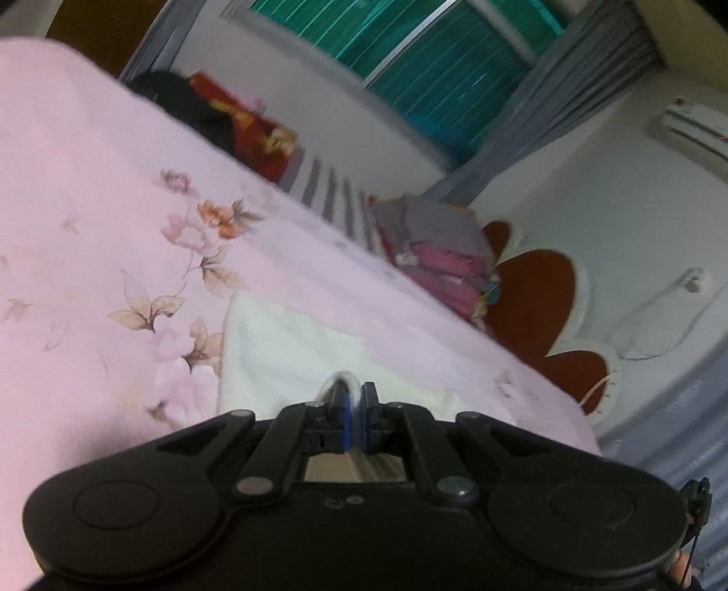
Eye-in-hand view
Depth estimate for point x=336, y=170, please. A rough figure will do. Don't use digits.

Six feet.

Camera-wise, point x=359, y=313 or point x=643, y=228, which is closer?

Point x=359, y=313.

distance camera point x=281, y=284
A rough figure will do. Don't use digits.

One foot.

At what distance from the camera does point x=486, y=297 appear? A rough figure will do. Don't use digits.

Five feet.

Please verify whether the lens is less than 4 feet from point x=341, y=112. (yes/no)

No.

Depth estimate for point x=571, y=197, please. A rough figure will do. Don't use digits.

Five feet.

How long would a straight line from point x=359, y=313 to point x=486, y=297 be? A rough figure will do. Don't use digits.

Four feet.

